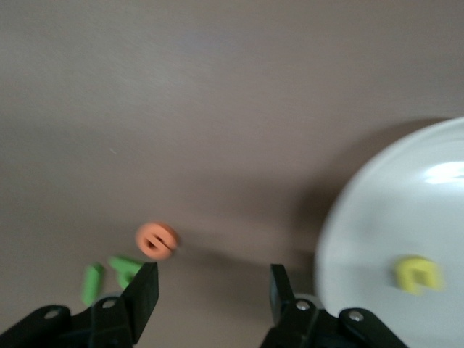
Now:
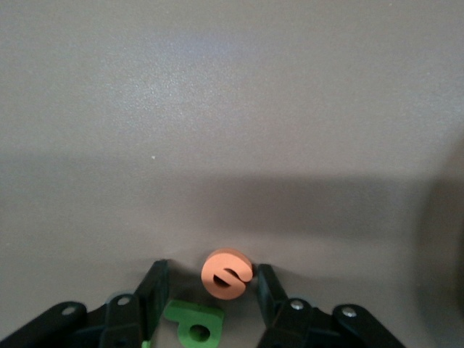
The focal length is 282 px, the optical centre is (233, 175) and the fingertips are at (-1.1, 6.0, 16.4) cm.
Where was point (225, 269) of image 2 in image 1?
[155, 236]
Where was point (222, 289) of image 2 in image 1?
[152, 250]
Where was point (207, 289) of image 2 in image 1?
[139, 247]
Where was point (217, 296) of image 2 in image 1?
[147, 254]
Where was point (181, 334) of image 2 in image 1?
[119, 278]
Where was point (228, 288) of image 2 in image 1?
[157, 250]
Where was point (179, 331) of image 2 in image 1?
[118, 276]
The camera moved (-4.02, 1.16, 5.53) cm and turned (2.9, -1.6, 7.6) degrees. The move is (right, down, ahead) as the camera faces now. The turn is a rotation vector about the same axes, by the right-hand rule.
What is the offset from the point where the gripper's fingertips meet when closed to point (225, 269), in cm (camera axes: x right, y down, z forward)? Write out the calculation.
Match in image 1: (155, 236)
Lens distortion: small
Without the rotation = (155, 236) rotated by (-2.9, 1.6, -7.6) degrees = (172, 260)
Disparity in x = 172 - 225 = -53 px
Pixels from centre = 172 - 233 = -61 px
Depth = (focal length * move right - pixels from centre * move ahead) / disparity = (282 * (-4.02) - (-61) * 5.53) / (-53) = (-1133.64 - (-337.33)) / (-53) = -796.31 / (-53) = 15.0 cm
Right of the camera = (x - centre x) * depth / focal length = (225 - 233) * 15.0 / 282 = -0.4 cm
Down from the camera = (y - centre y) * depth / focal length = (269 - 175) * 15.0 / 282 = 5.0 cm
From the fingertips = (right, down, depth) - fingertips = (-0.4, 5.0, 15.0) - (-1.1, 6.0, 16.4) = (0.7, -1.0, -1.4) cm
Between the fingers? maybe
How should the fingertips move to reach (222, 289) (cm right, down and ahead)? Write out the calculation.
Match in image 1: (152, 250)
Lens distortion: small
Without the rotation = (152, 250) rotated by (-2.9, 1.6, -7.6) degrees = (171, 275)
Disparity in x = 171 - 222 = -51 px
Pixels from centre = 171 - 233 = -62 px
Depth = (focal length * move right - pixels from centre * move ahead) / disparity = (282 * (-4.02) - (-62) * 5.53) / (-51) = (-1133.64 - (-342.86)) / (-51) = -790.78 / (-51) = 15.5 cm
Right of the camera = (x - centre x) * depth / focal length = (222 - 233) * 15.5 / 282 = -0.6 cm
Down from the camera = (y - centre y) * depth / focal length = (289 - 175) * 15.5 / 282 = 6.3 cm
From the fingertips = (right, down, depth) - fingertips = (-0.6, 6.3, 15.5) - (-1.1, 6.0, 16.4) = (0.5, 0.3, -0.9) cm
Between the fingers? yes
